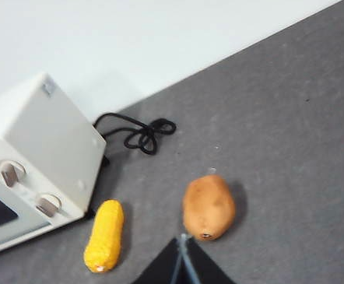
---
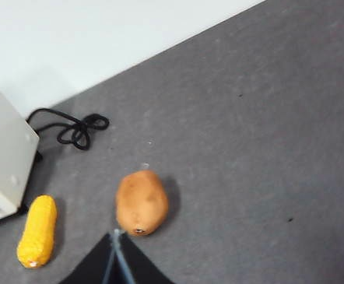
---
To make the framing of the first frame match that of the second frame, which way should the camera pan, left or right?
Right
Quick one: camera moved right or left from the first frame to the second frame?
Right
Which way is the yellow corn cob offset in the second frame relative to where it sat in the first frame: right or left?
Left
